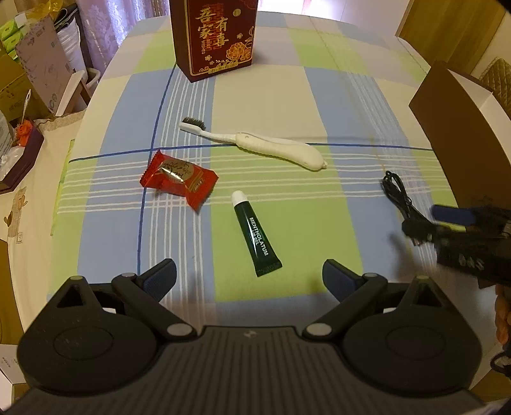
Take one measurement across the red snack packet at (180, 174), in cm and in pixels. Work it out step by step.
True span ≈ 3.6 cm
Edge pixels: (172, 193), (187, 161)
Span in pixels = √((187 - 172)² + (193 - 161)²) = 35 px
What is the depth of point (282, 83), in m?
0.33
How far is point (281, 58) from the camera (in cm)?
36.4
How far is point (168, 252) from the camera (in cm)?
21.8
